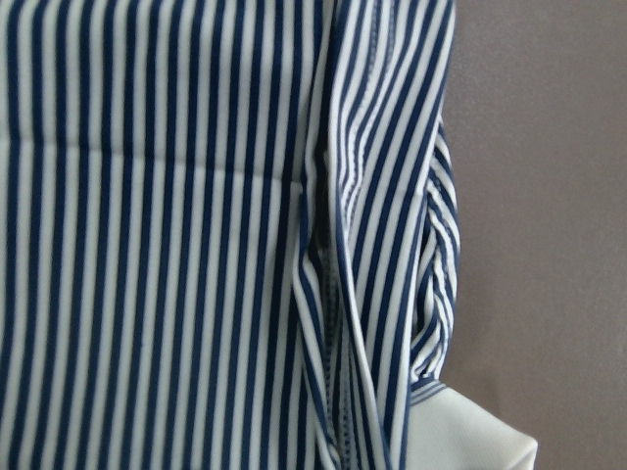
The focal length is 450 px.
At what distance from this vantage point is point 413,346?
0.571 feet

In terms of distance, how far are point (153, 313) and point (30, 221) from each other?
0.170 ft

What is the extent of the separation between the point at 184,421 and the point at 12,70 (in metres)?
0.135

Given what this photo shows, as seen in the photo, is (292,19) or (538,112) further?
(538,112)

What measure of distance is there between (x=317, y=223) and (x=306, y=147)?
2.9 centimetres

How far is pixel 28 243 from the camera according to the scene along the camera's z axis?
0.155m

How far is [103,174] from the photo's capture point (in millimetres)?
160

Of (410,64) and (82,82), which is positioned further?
(410,64)

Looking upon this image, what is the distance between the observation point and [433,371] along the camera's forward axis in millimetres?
176

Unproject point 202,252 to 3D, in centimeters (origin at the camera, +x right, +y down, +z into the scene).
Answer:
(-4.1, 0.7, 16.7)

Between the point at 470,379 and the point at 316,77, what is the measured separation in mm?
134

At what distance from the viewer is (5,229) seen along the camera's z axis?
15.4 cm

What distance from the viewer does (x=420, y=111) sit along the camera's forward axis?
175 mm

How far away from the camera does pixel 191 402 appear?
16.7cm

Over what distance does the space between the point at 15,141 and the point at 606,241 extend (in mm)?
235

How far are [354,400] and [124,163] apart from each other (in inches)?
4.69

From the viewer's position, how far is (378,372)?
0.167 meters

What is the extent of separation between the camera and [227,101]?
164 mm

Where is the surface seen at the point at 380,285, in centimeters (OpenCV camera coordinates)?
(2.5, 1.9, 16.9)

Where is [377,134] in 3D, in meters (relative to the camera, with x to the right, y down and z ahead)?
(0.024, -0.038, 0.173)

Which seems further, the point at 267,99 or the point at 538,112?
the point at 538,112
